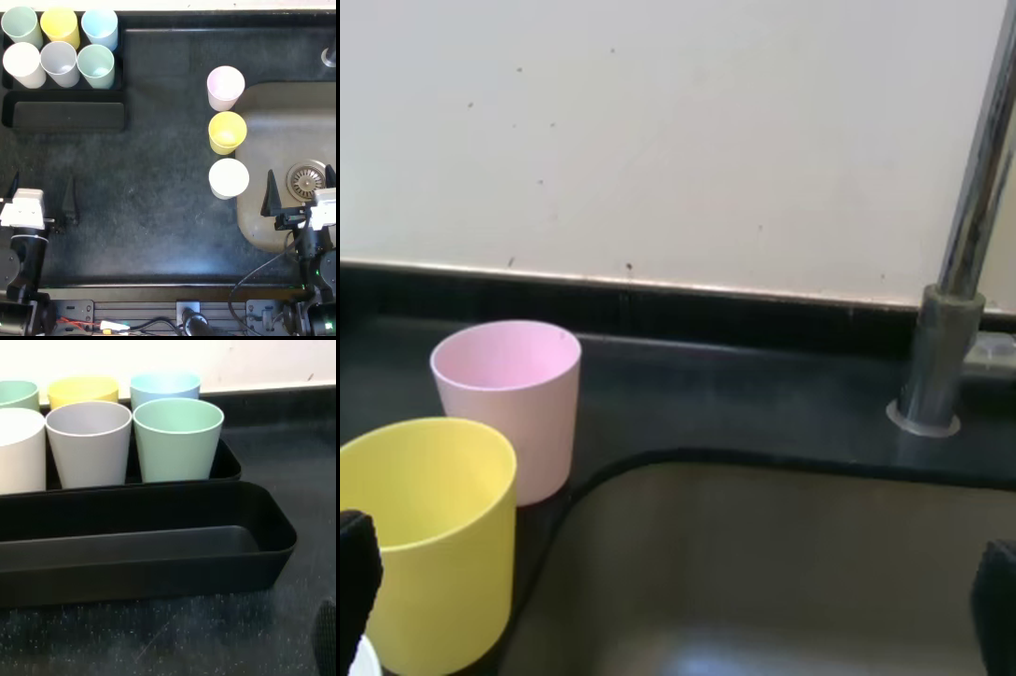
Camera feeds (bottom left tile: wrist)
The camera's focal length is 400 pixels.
Taking depth into account, the black tray at pixel x=229, y=462 and the surface at x=30, y=514 are 18.6 centimeters apart.
Taking depth into account, the surface at x=210, y=447 and the surface at x=103, y=518 are 10.5 centimeters apart.
Taking depth into account, the surface at x=122, y=670 and the surface at x=124, y=543 are 11.4 centimeters apart.
Taking depth into account, the surface at x=288, y=574 and the surface at x=328, y=372 are 30.8 centimeters apart.
From the viewpoint of this photo, the surface at x=210, y=447 is 33.3 centimeters away.
